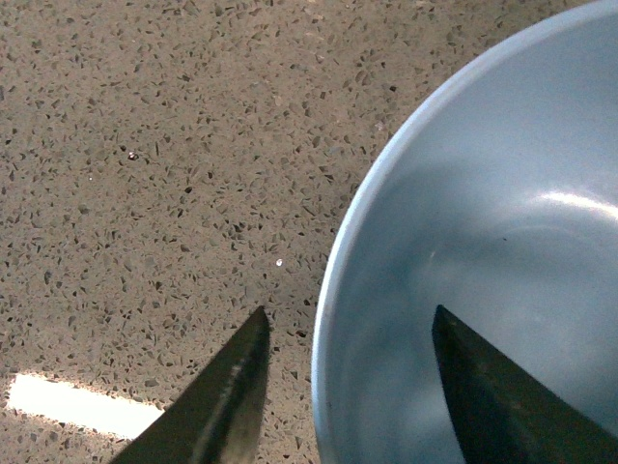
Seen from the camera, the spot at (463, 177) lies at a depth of 9.9 cm.
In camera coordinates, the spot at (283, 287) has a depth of 12.8 cm.
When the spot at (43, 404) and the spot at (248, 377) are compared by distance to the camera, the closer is the spot at (248, 377).
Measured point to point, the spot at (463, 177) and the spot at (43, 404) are 15.0 cm apart.
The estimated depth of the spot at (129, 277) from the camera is 13.0 cm.
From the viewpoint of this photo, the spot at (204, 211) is 13.0 cm away.
